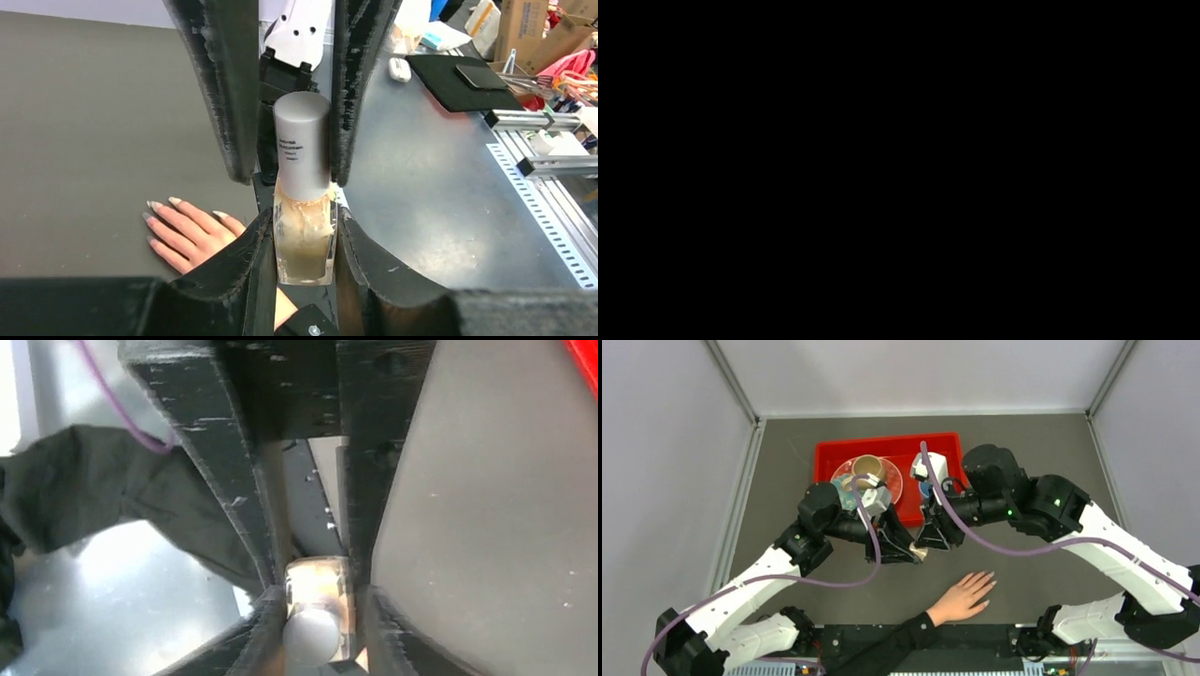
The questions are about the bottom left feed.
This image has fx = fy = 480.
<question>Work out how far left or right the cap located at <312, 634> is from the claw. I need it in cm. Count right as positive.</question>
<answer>-0.3</answer>
